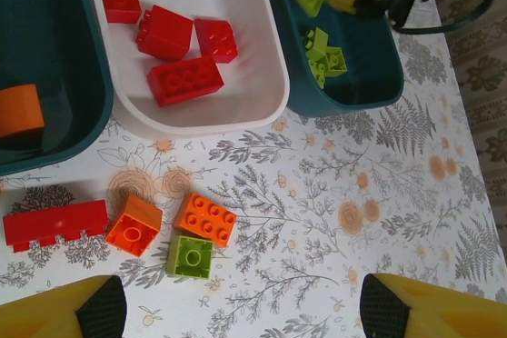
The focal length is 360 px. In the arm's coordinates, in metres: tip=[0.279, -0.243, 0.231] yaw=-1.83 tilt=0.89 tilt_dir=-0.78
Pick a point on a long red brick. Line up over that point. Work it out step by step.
Long red brick: pixel (55, 223)
Going straight down, the gripper lands at: (94, 276)
Error right in the image ≈ -0.034 m
Error up in the image ≈ 0.035 m
Image right, in the arm's axes = (cos(yaw), sin(yaw)) = (cos(-1.83), sin(-1.83)) = (-0.256, -0.967)
Image up, in the arm's axes = (-sin(yaw), cos(yaw)) = (0.967, -0.256)
Move = error right × image right + error up × image up = -0.034 × (-0.256, -0.967) + 0.035 × (0.967, -0.256) = (0.043, 0.024) m
New position = tip + move = (0.279, -0.243) + (0.043, 0.024) = (0.322, -0.219) m
Distance to move = √(0.043² + 0.024²) = 0.049 m
Lined up before the move (within 0.02 m)? 0.049 ≥ 0.02, so no
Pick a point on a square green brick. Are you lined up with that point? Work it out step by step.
Square green brick: pixel (189, 257)
Going straight down, the gripper lands at: (94, 276)
Error right in the image ≈ 0.073 m
Error up in the image ≈ 0.014 m
Image right, in the arm's axes = (cos(yaw), sin(yaw)) = (cos(-1.83), sin(-1.83)) = (-0.256, -0.967)
Image up, in the arm's axes = (-sin(yaw), cos(yaw)) = (0.967, -0.256)
Move = error right × image right + error up × image up = 0.073 × (-0.256, -0.967) + 0.014 × (0.967, -0.256) = (-0.005, -0.074) m
New position = tip + move = (0.279, -0.243) + (-0.005, -0.074) = (0.274, -0.317) m
Distance to move = √((-0.005)² + (-0.074)²) = 0.074 m
Lined up (within 0.02 m)? 0.074 ≥ 0.02, so no
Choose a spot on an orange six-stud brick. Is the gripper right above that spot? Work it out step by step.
Orange six-stud brick: pixel (206, 218)
Going straight down, the gripper lands at: (94, 276)
Error right in the image ≈ 0.085 m
Error up in the image ≈ 0.047 m
Image right, in the arm's axes = (cos(yaw), sin(yaw)) = (cos(-1.83), sin(-1.83)) = (-0.256, -0.967)
Image up, in the arm's axes = (-sin(yaw), cos(yaw)) = (0.967, -0.256)
Move = error right × image right + error up × image up = 0.085 × (-0.256, -0.967) + 0.047 × (0.967, -0.256) = (0.024, -0.094) m
New position = tip + move = (0.279, -0.243) + (0.024, -0.094) = (0.303, -0.337) m
Distance to move = √(0.024² + (-0.094)²) = 0.097 m
Lined up (within 0.02 m)? 0.097 ≥ 0.02, so no
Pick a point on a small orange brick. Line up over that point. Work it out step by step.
Small orange brick: pixel (133, 226)
Going straight down, the gripper lands at: (94, 276)
Error right in the image ≈ 0.020 m
Error up in the image ≈ 0.036 m
Image right, in the arm's axes = (cos(yaw), sin(yaw)) = (cos(-1.83), sin(-1.83)) = (-0.256, -0.967)
Image up, in the arm's axes = (-sin(yaw), cos(yaw)) = (0.967, -0.256)
Move = error right × image right + error up × image up = 0.020 × (-0.256, -0.967) + 0.036 × (0.967, -0.256) = (0.030, -0.029) m
New position = tip + move = (0.279, -0.243) + (0.030, -0.029) = (0.309, -0.272) m
Distance to move = √(0.030² + (-0.029)²) = 0.042 m
Lined up before the move (within 0.02 m)? 0.042 ≥ 0.02, so no
